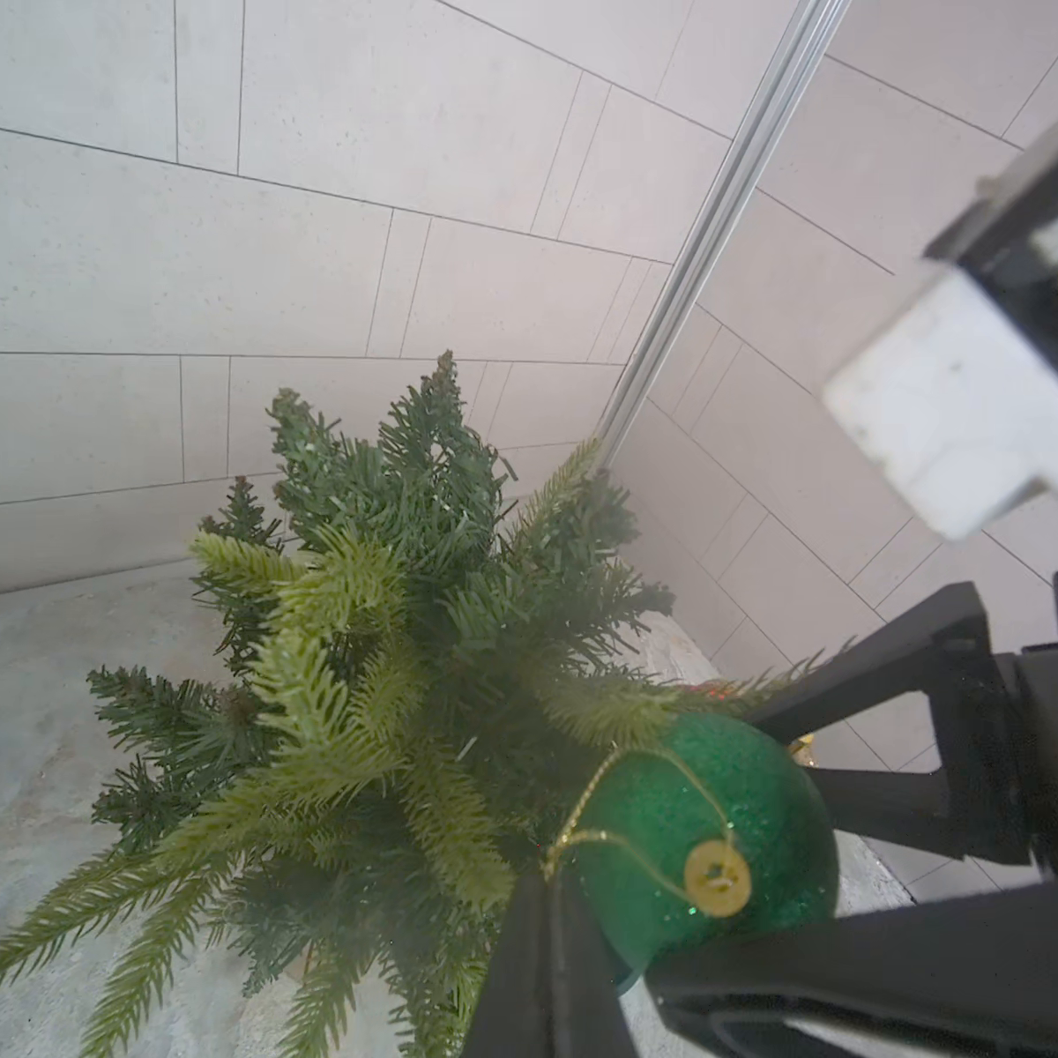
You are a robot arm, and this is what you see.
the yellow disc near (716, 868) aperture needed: 0.013 m
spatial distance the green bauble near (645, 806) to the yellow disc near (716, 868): 0.019 m
